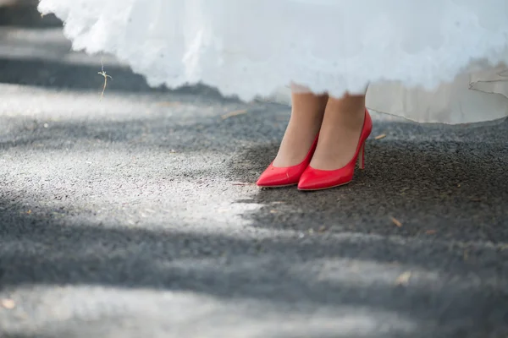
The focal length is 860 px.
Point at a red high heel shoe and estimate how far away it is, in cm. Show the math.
Pixel: (338, 174)
Opposite edges: (299, 189), (372, 129)
Apparent size = sqrt((372 - 299)**2 + (189 - 129)**2) = 94 px
Real size ~ 22.4 cm
Distance from the camera = focal length * real size / apparent size = 860 * 22.4 / 94 = 204.9 cm
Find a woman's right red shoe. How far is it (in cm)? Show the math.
Pixel: (285, 172)
Opposite edges: (258, 186), (317, 145)
Apparent size = sqrt((317 - 258)**2 + (186 - 145)**2) = 72 px
Real size ~ 17.1 cm
Distance from the camera = focal length * real size / apparent size = 860 * 17.1 / 72 = 204.3 cm
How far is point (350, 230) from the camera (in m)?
1.829
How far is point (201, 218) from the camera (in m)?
1.919
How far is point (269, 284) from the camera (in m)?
1.647
